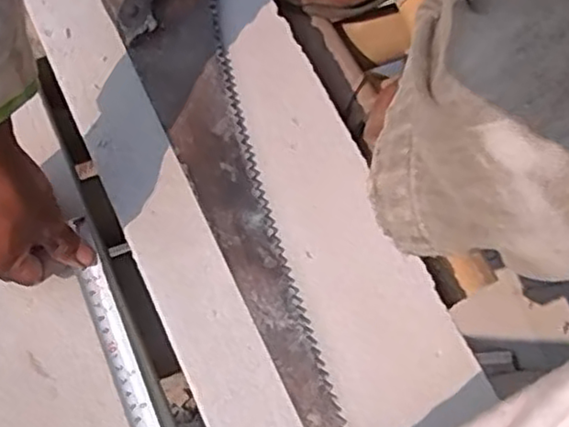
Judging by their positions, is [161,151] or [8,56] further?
[161,151]

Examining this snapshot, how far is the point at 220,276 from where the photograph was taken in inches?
20.10

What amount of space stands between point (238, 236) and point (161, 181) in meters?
0.077

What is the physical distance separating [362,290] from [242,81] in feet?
0.648

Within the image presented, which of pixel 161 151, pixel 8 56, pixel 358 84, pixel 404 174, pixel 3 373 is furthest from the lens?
pixel 358 84

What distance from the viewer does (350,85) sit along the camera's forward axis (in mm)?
625

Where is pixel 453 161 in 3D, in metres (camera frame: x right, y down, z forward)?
(0.052, -0.016, 0.214)

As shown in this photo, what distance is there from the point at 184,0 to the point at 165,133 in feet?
0.400

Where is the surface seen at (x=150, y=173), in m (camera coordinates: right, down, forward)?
(-0.109, -0.033, 0.526)

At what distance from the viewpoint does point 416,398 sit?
19.72 inches

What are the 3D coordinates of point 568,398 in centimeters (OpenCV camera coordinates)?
(11.9, 7.8, 30.0)

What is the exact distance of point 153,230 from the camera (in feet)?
1.688

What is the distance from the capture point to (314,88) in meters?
0.560

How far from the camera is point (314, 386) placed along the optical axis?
1.610ft

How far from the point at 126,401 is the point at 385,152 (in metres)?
0.307

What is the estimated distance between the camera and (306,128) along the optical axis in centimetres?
55.0

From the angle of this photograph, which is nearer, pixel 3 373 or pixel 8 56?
pixel 8 56

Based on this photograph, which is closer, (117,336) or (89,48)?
(117,336)

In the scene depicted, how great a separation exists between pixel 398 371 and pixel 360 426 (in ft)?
0.163

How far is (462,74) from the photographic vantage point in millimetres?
207

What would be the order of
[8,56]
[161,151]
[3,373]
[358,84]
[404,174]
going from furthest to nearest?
1. [358,84]
2. [161,151]
3. [3,373]
4. [8,56]
5. [404,174]

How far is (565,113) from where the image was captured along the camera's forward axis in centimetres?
17.9

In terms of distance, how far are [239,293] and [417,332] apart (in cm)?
13.5
